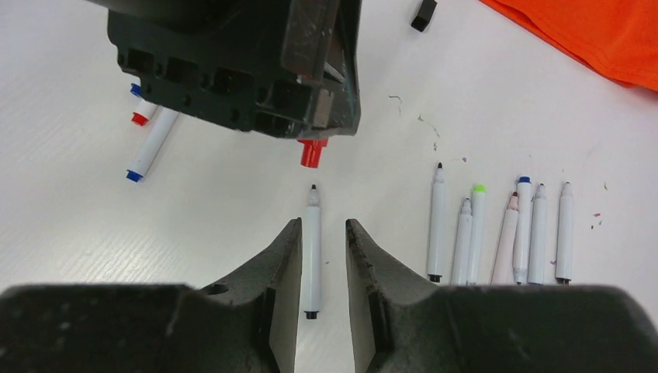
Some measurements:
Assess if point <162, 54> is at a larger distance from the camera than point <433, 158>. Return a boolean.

False

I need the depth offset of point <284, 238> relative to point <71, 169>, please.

Just about -8.9 centimetres.

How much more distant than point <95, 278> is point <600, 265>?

Point <600, 265> is 7.6 centimetres farther back.

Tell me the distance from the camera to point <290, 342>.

Its depth is about 9.8 centimetres.

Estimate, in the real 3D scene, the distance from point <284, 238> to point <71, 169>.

About 17.0 centimetres apart.

